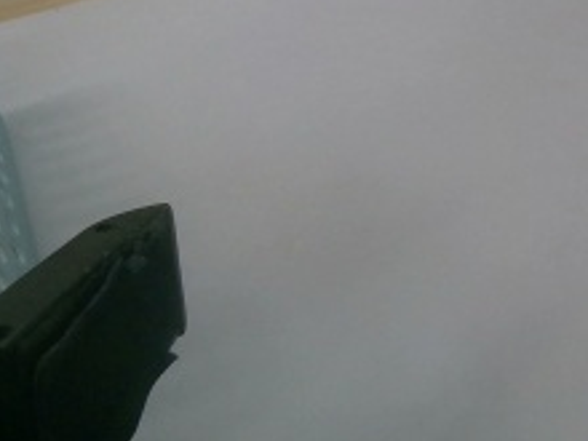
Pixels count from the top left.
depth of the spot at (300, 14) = 13 inches.
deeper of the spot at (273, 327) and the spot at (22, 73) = The spot at (22, 73).
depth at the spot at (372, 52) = 12 inches.
